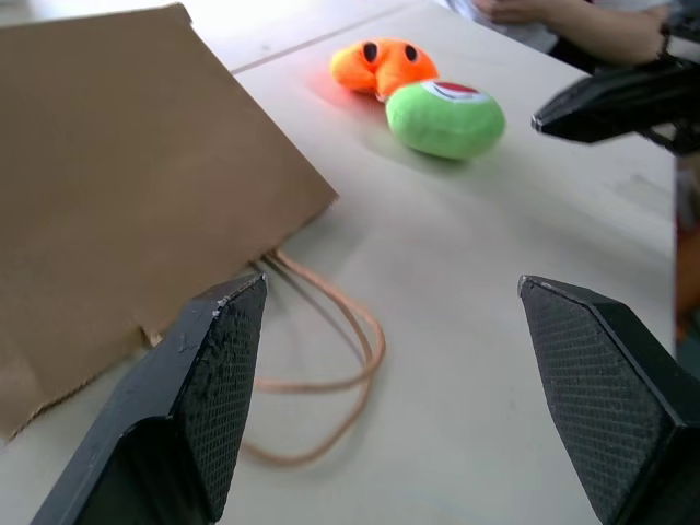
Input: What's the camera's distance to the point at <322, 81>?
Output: ~0.380 meters
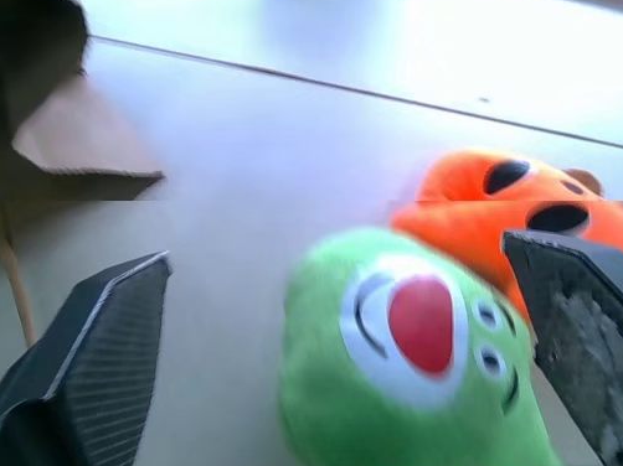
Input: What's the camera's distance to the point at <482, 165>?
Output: ~0.190 meters
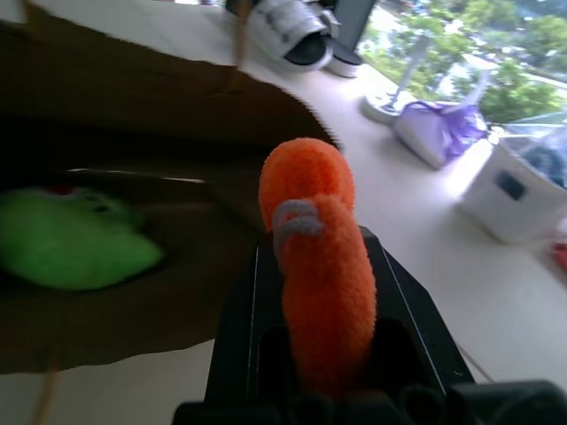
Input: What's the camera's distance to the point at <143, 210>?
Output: ~0.231 meters
